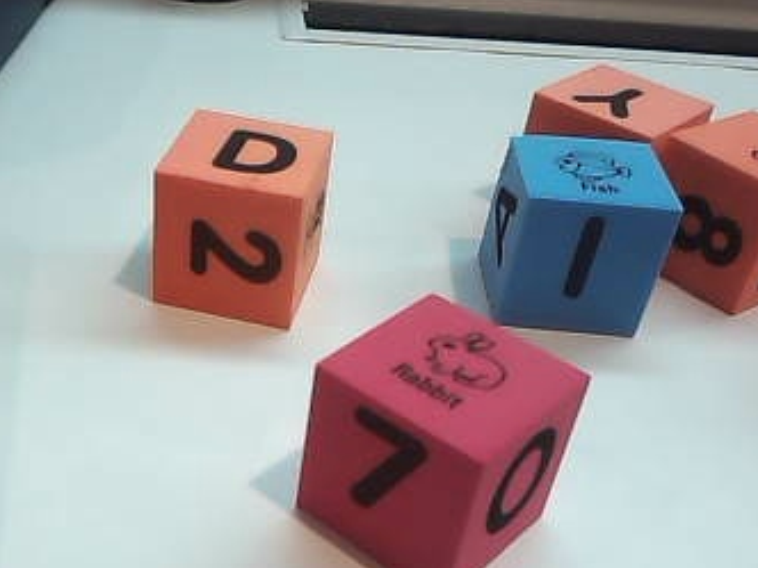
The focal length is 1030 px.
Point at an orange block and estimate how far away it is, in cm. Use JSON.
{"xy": [238, 179], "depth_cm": 33.0}
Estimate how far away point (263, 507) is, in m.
0.29
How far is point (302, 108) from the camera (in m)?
0.50
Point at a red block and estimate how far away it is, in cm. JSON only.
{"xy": [441, 418], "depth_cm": 24.5}
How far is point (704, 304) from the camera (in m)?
0.39
